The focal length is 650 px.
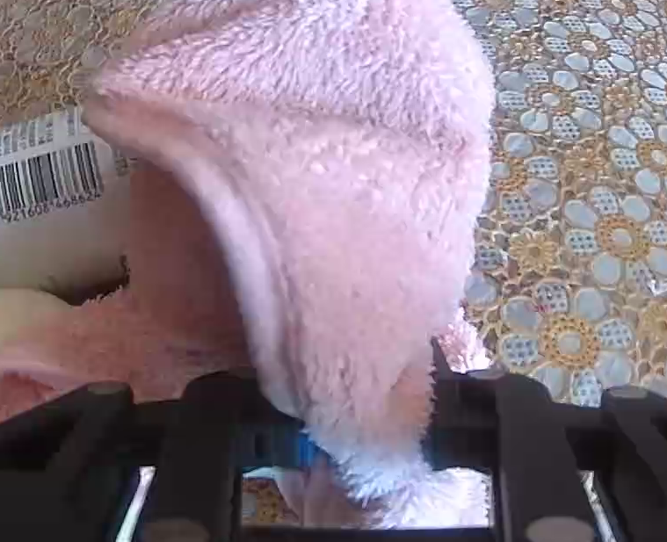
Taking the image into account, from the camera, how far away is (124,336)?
0.424 ft

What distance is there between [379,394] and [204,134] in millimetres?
49

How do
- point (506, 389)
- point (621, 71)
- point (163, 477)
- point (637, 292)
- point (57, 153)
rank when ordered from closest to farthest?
1. point (163, 477)
2. point (506, 389)
3. point (57, 153)
4. point (637, 292)
5. point (621, 71)

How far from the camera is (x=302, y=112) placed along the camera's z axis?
0.103 meters

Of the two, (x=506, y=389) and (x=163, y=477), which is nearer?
(x=163, y=477)

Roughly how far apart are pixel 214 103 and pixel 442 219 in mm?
42

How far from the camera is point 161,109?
0.324 feet

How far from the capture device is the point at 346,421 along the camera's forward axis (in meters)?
0.100

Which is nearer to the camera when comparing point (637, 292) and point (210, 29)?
point (210, 29)

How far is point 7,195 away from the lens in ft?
0.498

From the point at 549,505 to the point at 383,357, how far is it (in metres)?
0.046

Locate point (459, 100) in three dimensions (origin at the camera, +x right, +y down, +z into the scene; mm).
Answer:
(22, -29, 109)

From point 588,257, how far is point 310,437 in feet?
0.446

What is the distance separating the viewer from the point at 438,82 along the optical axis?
0.108m

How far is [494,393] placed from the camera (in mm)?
92

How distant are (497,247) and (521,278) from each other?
0.043 feet

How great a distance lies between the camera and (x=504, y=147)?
0.224 m

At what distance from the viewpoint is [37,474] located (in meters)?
0.066

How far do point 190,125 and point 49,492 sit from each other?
0.059 m

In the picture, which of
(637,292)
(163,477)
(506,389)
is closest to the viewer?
(163,477)

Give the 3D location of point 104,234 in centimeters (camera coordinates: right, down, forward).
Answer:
(-5.8, -0.8, 16.0)

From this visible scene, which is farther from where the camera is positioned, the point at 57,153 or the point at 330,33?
the point at 57,153

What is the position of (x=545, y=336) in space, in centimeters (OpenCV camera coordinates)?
(6.2, 2.0, 18.7)
